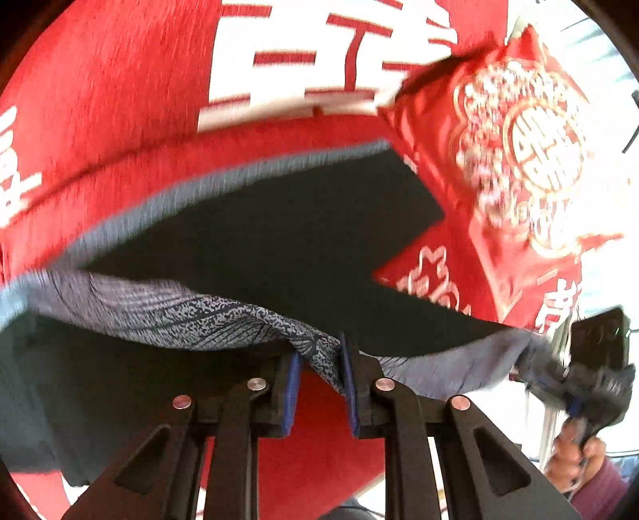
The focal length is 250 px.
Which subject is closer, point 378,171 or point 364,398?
point 364,398

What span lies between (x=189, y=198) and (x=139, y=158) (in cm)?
8.6

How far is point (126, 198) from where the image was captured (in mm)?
190

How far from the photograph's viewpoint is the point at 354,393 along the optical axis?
3.13 inches

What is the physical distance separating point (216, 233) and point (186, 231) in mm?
29

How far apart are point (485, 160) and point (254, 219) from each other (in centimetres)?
33.5

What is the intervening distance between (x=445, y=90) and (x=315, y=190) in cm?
28.5

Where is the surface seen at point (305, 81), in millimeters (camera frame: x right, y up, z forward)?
(-20, 232, 233)

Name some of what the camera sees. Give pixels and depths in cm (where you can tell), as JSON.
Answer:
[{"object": "black pants", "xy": [280, 248]}, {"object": "grey patterned waistband", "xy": [168, 316], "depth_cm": 13.5}, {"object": "red bedspread", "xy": [120, 100]}]

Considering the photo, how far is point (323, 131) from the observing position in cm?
29.5

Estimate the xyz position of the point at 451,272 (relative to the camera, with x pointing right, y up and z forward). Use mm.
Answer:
(176, 1, 304)

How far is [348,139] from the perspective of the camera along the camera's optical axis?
1.012 feet

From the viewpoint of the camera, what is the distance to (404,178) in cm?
32.0

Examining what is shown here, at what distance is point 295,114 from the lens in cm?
27.2

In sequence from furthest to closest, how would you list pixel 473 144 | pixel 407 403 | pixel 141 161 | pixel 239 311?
pixel 473 144, pixel 141 161, pixel 239 311, pixel 407 403

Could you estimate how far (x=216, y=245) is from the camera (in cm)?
20.2

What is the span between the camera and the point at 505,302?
34.1 centimetres
